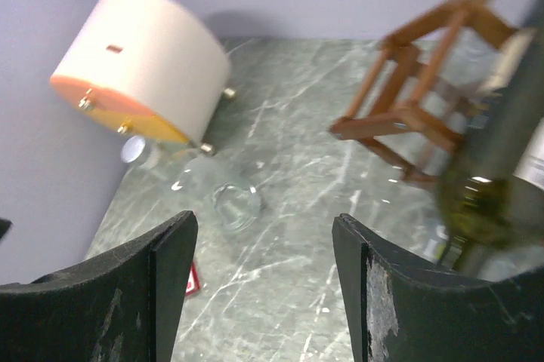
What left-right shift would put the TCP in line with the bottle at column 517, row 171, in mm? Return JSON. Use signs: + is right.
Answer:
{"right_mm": 143}
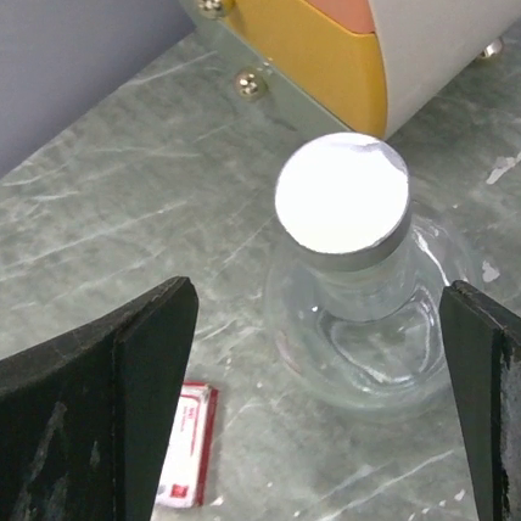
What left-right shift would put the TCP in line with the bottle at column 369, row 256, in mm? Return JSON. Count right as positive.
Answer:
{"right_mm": 13}
